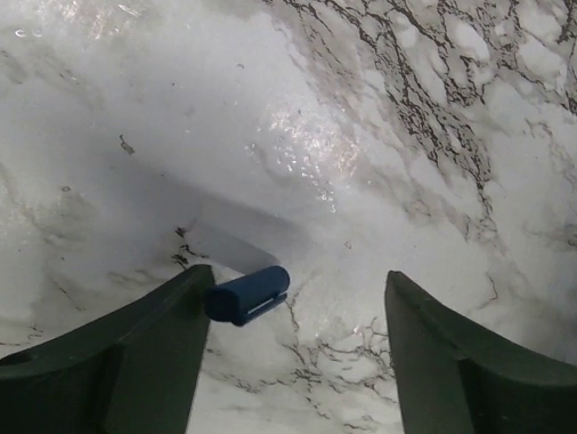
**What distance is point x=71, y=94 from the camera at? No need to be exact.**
The camera is separated from point x=71, y=94 by 0.14 meters.

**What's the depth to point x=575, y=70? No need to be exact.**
The depth of point x=575, y=70 is 0.20 meters.

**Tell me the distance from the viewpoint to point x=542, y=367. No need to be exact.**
The distance from the camera to point x=542, y=367 is 0.07 meters.

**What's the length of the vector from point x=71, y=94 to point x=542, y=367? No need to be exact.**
From point x=71, y=94 to point x=542, y=367 it is 0.14 meters.

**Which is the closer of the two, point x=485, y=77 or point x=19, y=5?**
In the comparison between point x=485, y=77 and point x=19, y=5, the closer to the camera is point x=19, y=5.

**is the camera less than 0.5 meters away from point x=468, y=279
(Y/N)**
Y

